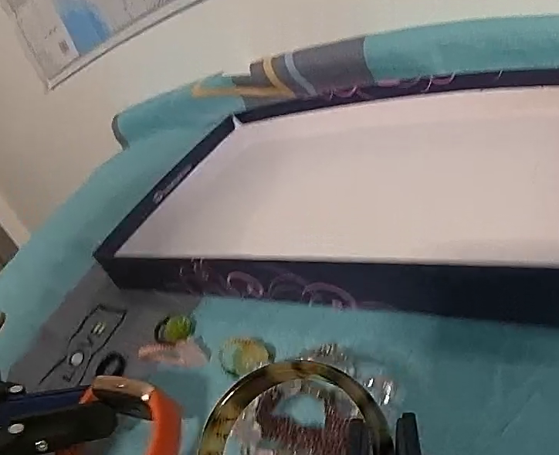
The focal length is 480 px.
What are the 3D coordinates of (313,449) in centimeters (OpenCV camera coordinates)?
(0.9, 6.8, 13.4)

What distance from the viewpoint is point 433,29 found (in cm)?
36.9

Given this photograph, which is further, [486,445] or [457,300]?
[457,300]

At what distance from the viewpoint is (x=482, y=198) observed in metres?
0.229

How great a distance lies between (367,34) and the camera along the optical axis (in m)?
0.418

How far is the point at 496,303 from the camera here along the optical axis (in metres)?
0.161

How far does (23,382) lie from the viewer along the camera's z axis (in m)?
0.302

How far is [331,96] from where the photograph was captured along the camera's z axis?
36.0cm

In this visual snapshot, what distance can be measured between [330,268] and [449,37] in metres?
0.269

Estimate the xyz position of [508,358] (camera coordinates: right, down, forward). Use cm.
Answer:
(8.2, 4.6, 15.1)

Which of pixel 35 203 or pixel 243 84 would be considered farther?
pixel 35 203

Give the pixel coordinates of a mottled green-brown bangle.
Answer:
(218,446)

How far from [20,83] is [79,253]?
0.621 meters

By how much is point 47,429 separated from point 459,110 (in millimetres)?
305

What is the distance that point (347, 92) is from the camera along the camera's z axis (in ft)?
1.150

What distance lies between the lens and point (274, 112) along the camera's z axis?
39.9 centimetres

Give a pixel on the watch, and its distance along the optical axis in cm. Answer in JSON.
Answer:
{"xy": [160, 446], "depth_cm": 16.5}

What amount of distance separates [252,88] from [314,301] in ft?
1.162

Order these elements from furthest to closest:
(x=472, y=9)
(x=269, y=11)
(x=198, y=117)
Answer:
(x=198, y=117) > (x=269, y=11) > (x=472, y=9)
